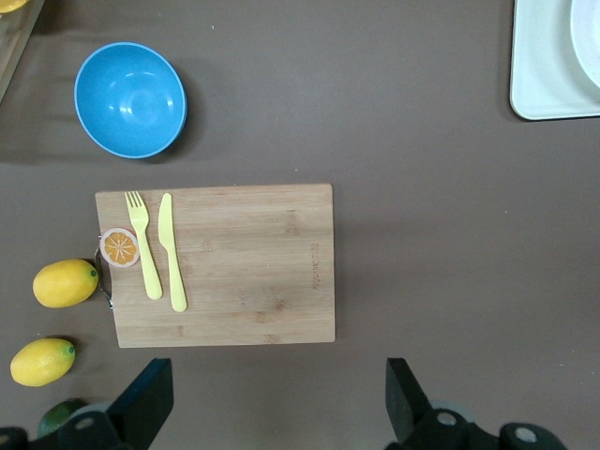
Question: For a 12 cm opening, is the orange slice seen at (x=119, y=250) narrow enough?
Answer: Yes

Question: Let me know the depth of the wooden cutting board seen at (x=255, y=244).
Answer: Around 51.4 cm.

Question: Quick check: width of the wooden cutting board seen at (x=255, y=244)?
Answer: About 32.2 cm.

